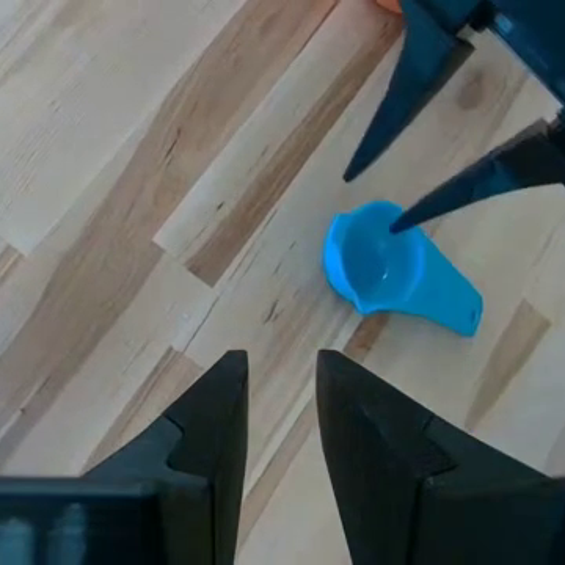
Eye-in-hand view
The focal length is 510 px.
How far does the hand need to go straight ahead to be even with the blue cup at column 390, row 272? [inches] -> 7.8 inches.
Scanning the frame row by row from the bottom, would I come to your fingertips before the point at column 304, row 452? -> No.
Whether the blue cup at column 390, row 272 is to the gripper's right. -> Yes.
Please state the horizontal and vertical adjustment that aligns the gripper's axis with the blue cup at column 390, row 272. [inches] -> Right by 3.1 inches / down by 1.6 inches.
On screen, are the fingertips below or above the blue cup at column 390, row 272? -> Below.
